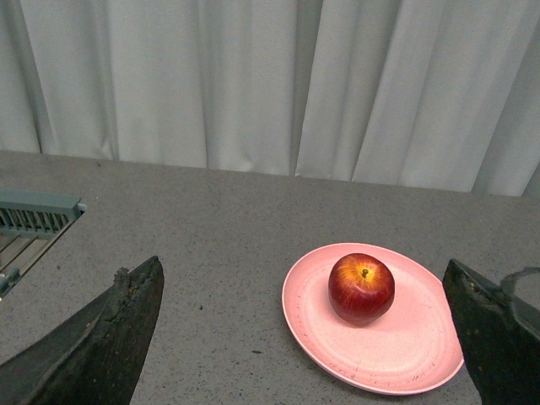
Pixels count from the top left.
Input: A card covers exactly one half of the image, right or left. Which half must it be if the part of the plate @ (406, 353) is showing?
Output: Left.
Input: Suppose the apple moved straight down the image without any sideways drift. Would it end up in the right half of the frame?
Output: Yes.
